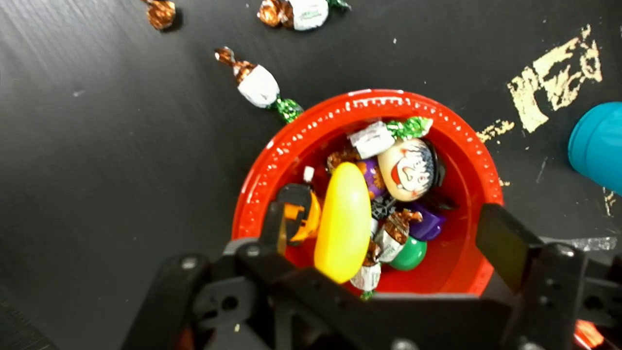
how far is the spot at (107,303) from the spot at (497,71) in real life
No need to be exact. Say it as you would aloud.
thirty-three centimetres
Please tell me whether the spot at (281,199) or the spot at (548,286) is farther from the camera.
the spot at (281,199)
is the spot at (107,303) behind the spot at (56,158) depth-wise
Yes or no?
yes
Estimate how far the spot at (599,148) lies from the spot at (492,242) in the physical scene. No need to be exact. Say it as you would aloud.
nineteen centimetres
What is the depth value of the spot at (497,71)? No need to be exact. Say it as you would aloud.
twenty-six centimetres
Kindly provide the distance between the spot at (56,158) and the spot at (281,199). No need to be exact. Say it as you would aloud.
fourteen centimetres
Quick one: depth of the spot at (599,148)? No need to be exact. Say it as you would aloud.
twenty-six centimetres
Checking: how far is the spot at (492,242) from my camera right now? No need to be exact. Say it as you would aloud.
fifteen centimetres
